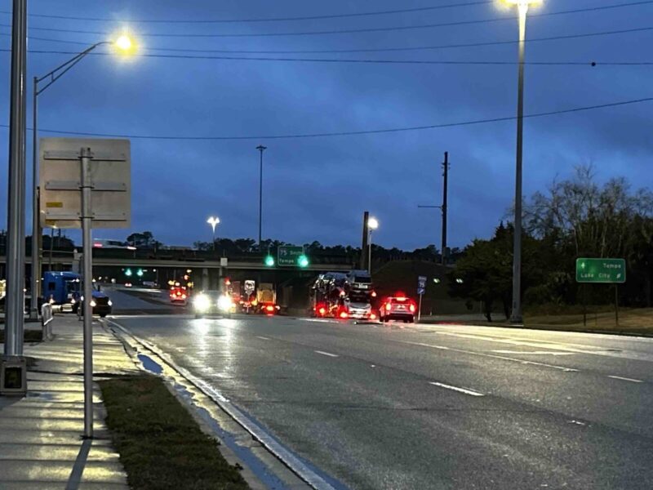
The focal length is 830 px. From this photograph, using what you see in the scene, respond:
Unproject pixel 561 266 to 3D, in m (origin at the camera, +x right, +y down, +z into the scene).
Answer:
(16.92, 1.56, 60.12)

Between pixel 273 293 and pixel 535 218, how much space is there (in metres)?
27.3

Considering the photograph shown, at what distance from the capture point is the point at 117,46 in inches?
872

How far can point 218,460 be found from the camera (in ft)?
26.3

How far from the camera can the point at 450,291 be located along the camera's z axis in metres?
64.1

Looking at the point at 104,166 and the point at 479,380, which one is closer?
the point at 104,166

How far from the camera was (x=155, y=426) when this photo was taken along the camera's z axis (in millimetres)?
9688

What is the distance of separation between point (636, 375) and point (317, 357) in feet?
24.9

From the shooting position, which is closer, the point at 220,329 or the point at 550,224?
the point at 220,329

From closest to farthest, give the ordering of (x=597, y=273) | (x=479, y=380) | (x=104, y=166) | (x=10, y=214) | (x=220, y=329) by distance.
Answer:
(x=104, y=166) < (x=10, y=214) < (x=479, y=380) < (x=220, y=329) < (x=597, y=273)

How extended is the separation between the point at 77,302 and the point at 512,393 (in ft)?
134

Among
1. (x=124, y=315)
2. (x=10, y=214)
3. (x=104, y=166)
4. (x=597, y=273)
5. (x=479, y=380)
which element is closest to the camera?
(x=104, y=166)

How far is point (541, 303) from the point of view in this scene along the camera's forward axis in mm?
60188

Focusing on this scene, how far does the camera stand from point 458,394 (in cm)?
1366

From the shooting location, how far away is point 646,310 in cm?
4491

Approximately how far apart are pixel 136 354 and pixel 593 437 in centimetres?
1414

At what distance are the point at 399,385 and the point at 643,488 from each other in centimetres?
744

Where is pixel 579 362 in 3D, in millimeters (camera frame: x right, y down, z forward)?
(5672, 2630, 18719)

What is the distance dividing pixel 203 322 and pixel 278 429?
98.1 ft

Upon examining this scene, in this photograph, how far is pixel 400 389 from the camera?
14352 millimetres

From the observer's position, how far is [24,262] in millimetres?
12039

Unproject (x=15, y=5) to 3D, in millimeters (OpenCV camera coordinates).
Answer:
(-4398, -3392, 11805)

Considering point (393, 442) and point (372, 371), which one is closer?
point (393, 442)
